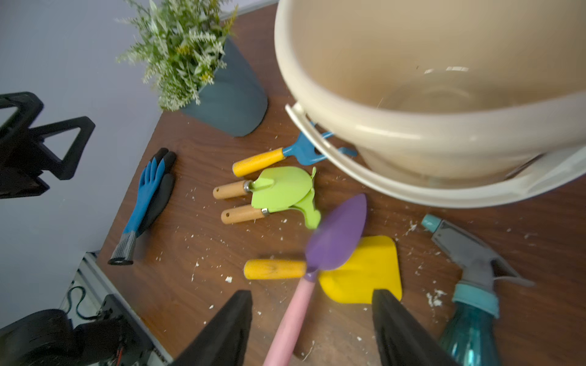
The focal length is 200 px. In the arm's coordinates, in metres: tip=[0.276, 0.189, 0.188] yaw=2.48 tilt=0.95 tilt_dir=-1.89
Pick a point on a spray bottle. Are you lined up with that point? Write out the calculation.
Spray bottle: at (472, 317)
Where the gripper would land, going straight down: (367, 288)
Offset right in the picture ≈ 0.090 m
Offset up in the picture ≈ -0.018 m
Picture right, in the arm's axes = (cos(yaw), sin(yaw)) = (cos(2.48), sin(2.48)) = (-0.789, 0.614)
Picture up, in the arm's axes = (-sin(yaw), cos(yaw)) = (-0.614, -0.789)
Move = offset right × picture right + offset up × picture up = 0.090 × (-0.789, 0.614) + (-0.018) × (-0.614, -0.789) = (-0.060, 0.069) m
New position = tip + move = (0.276, 0.189) + (-0.060, 0.069) = (0.216, 0.258) m
Length of the move = √((-0.060)² + 0.069²) = 0.091 m
Lined up (within 0.02 m)? 0.091 ≥ 0.02, so no
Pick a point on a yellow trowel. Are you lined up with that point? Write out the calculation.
Yellow trowel: at (364, 269)
Where the gripper would land, going straight down: (367, 288)
Offset right in the picture ≈ 0.002 m
Offset up in the picture ≈ 0.019 m
Picture right, in the arm's axes = (cos(yaw), sin(yaw)) = (cos(2.48), sin(2.48)) = (-0.789, 0.614)
Picture up, in the arm's axes = (-sin(yaw), cos(yaw)) = (-0.614, -0.789)
Move = offset right × picture right + offset up × picture up = 0.002 × (-0.789, 0.614) + 0.019 × (-0.614, -0.789) = (-0.013, -0.014) m
New position = tip + move = (0.276, 0.189) + (-0.013, -0.014) = (0.263, 0.175) m
Length of the move = √((-0.013)² + (-0.014)²) = 0.019 m
Lined up (within 0.02 m)? 0.019 < 0.02, so yes
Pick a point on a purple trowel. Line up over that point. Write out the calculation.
Purple trowel: at (336, 234)
Where the gripper would land, going straight down: (367, 288)
Offset right in the picture ≈ -0.025 m
Offset up in the picture ≈ 0.057 m
Picture right, in the arm's axes = (cos(yaw), sin(yaw)) = (cos(2.48), sin(2.48)) = (-0.789, 0.614)
Picture up, in the arm's axes = (-sin(yaw), cos(yaw)) = (-0.614, -0.789)
Move = offset right × picture right + offset up × picture up = -0.025 × (-0.789, 0.614) + 0.057 × (-0.614, -0.789) = (-0.015, -0.060) m
New position = tip + move = (0.276, 0.189) + (-0.015, -0.060) = (0.261, 0.129) m
Length of the move = √((-0.015)² + (-0.060)²) = 0.062 m
Lined up already (within 0.02 m)? 0.062 ≥ 0.02, so no
